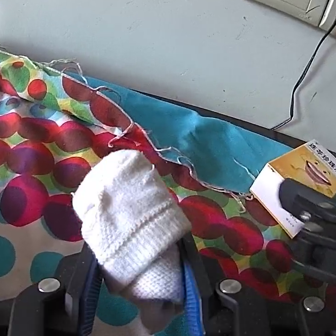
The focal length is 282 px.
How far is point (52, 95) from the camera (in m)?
0.20
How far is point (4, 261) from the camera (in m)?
0.13
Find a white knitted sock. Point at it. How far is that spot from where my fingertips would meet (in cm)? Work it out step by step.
Where the fingertips would meet: at (138, 230), depth ~ 13.1 cm
White knitted sock: at (132, 214), depth ~ 9.4 cm
Ahead = object depth - fingertip depth = 9.4 - 13.1 = -3.7 cm
Right of the fingertips ~ -0.2 cm
Down from the fingertips ~ -1.5 cm
Total distance = sqrt(ahead**2 + right**2 + down**2) = sqrt((-3.7)**2 + (-0.2)**2 + (-1.5)**2) = 4.0 cm
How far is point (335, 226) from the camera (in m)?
0.10
